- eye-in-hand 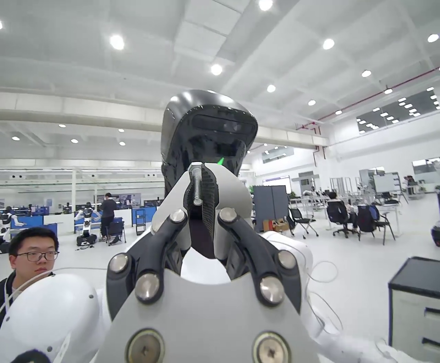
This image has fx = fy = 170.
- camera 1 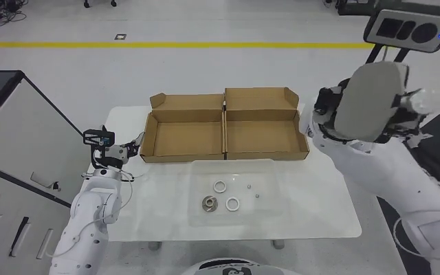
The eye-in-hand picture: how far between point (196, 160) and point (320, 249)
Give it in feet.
Roughly 12.5ft.
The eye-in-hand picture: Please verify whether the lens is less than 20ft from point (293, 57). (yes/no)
yes
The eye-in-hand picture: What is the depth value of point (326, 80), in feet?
The depth is 14.5ft.
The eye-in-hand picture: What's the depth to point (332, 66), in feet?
About 13.1ft.
